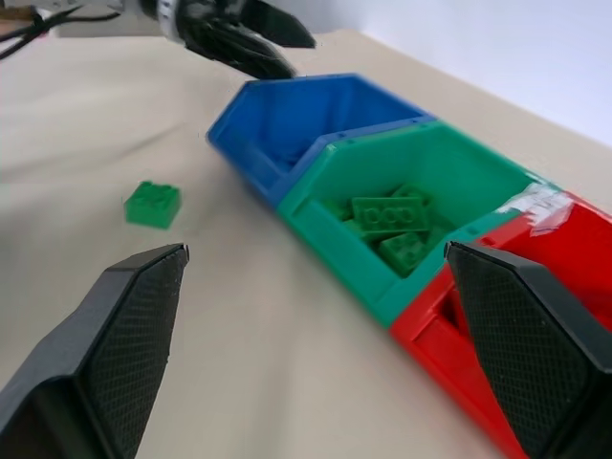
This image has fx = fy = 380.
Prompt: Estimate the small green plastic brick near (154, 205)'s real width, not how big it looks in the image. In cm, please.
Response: 3.7 centimetres

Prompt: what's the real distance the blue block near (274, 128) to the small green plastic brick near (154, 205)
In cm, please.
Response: 14.7 centimetres

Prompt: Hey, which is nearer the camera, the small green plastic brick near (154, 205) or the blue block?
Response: the small green plastic brick

